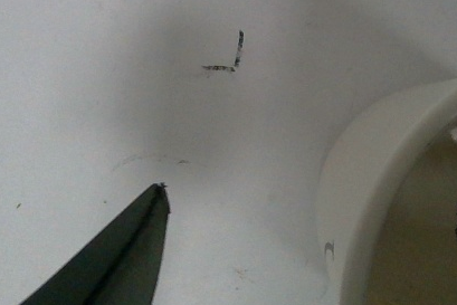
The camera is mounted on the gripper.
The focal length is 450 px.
Under 1.6 inches from my fingertips to the mug @ [387, 189]? Yes or no?
yes
